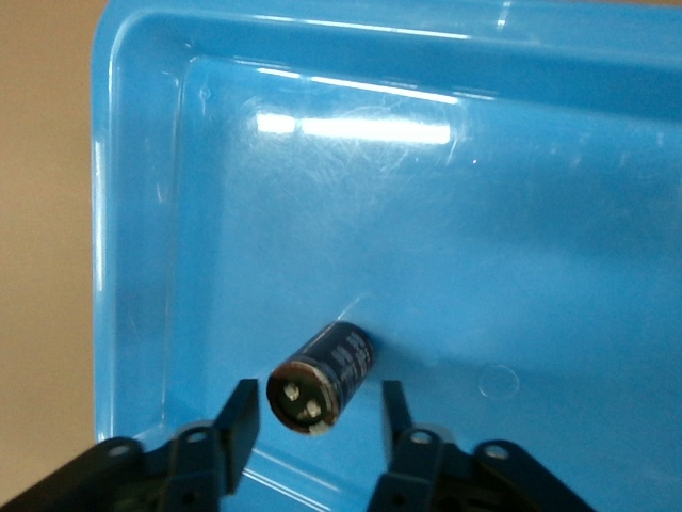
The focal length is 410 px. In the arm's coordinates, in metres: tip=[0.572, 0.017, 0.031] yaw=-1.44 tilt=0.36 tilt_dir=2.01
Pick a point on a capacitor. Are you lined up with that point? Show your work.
Capacitor: pixel (321, 376)
Going straight down, the gripper lands at: (318, 416)
Gap right in the picture ≈ 0.006 m
Gap up in the picture ≈ 0.024 m
Picture right, in the arm's axes = (cos(yaw), sin(yaw)) = (cos(-1.44), sin(-1.44)) = (0.130, -0.991)
Picture up, in the arm's axes = (-sin(yaw), cos(yaw)) = (0.991, 0.130)
Move = gap right × picture right + gap up × picture up = 0.006 × (0.130, -0.991) + 0.024 × (0.991, 0.130) = (0.025, -0.003) m
New position = tip + move = (0.572, 0.017) + (0.025, -0.003) = (0.597, 0.014) m
Length of the move = √(0.025² + (-0.003)²) = 0.025 m
Lined up (within 0.02 m)? 0.025 ≥ 0.02, so no
